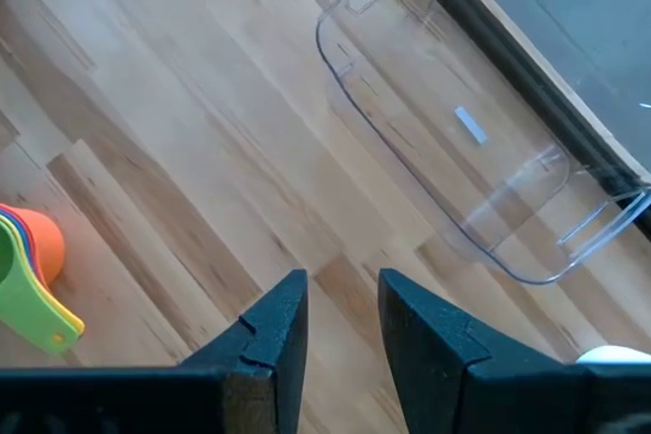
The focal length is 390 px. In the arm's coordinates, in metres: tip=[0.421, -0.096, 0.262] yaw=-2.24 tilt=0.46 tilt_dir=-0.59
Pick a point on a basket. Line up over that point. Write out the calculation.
Basket: pixel (484, 169)
Where the gripper would land: (331, 265)
Offset right in the picture ≈ 0.148 m
Offset up in the picture ≈ 0.093 m
Picture right, in the arm's axes = (cos(yaw), sin(yaw)) = (cos(-2.24), sin(-2.24)) = (-0.620, -0.784)
Picture up, in the arm's axes = (-sin(yaw), cos(yaw)) = (0.784, -0.620)
Move = offset right · picture right + offset up · picture up = 0.148 · (-0.620, -0.784) + 0.093 · (0.784, -0.620) = (-0.019, -0.174) m
New position = tip + move = (0.421, -0.096) + (-0.019, -0.174) = (0.402, -0.270) m
Length of the move = √((-0.019)² + (-0.174)²) = 0.175 m
Already lined up (within 0.02 m)? 0.175 ≥ 0.02, so no
